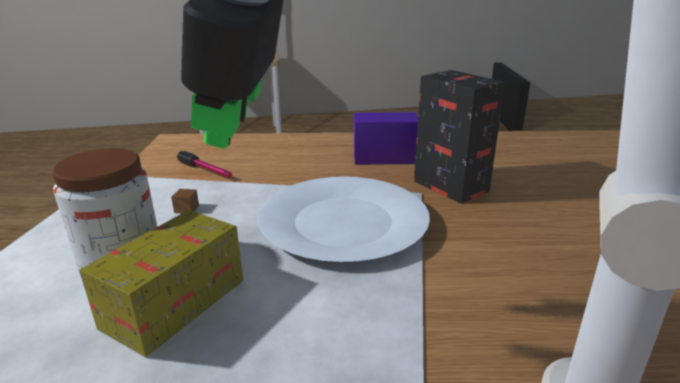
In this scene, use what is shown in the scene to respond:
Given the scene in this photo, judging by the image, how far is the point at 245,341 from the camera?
0.426 m

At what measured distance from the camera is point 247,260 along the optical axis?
53.8 centimetres

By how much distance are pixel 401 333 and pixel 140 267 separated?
23.4 centimetres

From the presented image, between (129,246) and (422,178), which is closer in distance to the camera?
(129,246)

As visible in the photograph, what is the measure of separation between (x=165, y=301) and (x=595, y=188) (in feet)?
1.968

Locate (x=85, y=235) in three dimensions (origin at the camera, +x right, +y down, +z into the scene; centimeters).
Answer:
(-24.7, 4.2, 46.8)

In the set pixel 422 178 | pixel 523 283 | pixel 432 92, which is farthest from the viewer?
pixel 422 178

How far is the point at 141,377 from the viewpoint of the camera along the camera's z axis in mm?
391

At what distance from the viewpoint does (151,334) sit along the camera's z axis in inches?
16.08

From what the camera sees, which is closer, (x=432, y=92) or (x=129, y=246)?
(x=129, y=246)

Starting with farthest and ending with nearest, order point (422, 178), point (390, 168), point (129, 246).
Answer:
point (390, 168) → point (422, 178) → point (129, 246)

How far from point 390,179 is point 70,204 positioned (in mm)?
430

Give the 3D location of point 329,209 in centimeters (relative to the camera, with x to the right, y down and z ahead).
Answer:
(-1.3, 2.3, 63.3)

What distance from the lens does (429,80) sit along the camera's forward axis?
2.100ft

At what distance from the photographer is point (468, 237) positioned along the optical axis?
581mm

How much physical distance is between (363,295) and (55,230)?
1.305ft

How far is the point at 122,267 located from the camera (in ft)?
1.349

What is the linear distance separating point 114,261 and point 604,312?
37.8 cm

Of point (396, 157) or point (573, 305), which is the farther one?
point (396, 157)

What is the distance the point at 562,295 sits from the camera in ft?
1.581

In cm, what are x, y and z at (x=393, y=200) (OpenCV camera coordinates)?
(7.1, 1.2, 64.1)

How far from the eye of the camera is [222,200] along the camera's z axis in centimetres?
66.6
